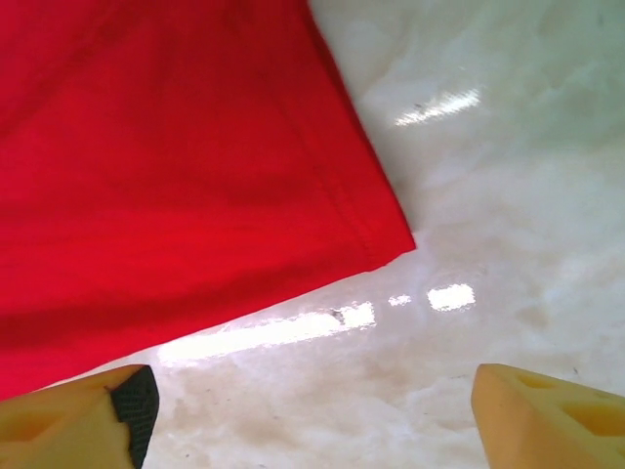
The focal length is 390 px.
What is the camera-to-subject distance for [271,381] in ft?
0.59

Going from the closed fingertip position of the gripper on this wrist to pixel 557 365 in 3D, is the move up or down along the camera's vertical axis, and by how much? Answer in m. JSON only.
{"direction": "down", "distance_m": 0.020}

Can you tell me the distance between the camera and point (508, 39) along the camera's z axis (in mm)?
126

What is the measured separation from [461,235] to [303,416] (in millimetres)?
113

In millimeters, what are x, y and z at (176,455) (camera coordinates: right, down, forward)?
(-72, 114, 200)

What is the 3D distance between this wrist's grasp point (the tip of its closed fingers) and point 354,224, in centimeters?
6.6

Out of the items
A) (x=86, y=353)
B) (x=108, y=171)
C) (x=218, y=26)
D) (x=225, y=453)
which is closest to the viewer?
(x=218, y=26)

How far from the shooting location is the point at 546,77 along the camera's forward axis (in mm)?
129

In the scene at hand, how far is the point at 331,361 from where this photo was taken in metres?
0.17

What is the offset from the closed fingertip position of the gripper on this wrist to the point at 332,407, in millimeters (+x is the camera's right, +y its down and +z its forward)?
(9, 45, 88)

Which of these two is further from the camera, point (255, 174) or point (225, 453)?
point (225, 453)

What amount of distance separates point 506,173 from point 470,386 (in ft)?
0.31

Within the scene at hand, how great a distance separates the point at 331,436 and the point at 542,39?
186mm

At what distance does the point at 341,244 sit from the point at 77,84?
0.11m

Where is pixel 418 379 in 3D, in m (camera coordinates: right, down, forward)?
(0.048, 0.064, 0.173)

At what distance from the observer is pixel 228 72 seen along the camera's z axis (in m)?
0.13

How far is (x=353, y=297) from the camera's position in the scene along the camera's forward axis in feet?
0.53

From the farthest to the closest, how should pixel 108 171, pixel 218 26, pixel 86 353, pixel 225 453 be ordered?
pixel 225 453, pixel 86 353, pixel 108 171, pixel 218 26

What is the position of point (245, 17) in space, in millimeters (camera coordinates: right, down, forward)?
(-21, -71, 122)

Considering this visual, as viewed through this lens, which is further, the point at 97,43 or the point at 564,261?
the point at 564,261

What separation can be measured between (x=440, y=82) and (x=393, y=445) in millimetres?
164

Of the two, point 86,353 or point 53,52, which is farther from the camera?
point 86,353

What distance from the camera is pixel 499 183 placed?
14.2 cm

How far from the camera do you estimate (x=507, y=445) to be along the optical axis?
0.08 m

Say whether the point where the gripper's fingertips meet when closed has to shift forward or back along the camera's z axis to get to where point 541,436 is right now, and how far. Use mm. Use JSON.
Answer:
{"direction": "back", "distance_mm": 26}

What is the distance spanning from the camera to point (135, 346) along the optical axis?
17.0cm

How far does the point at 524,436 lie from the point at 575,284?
10.4 centimetres
